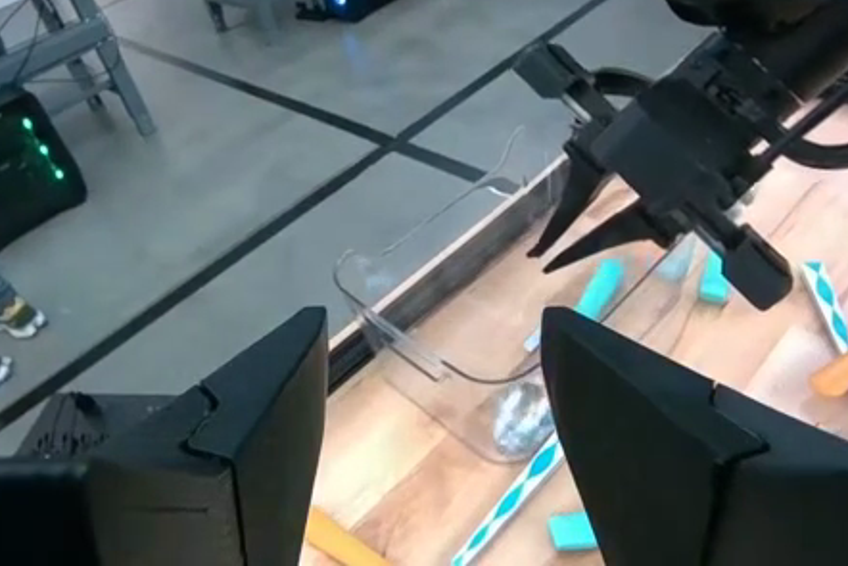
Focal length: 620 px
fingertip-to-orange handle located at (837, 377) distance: 420 millimetres.
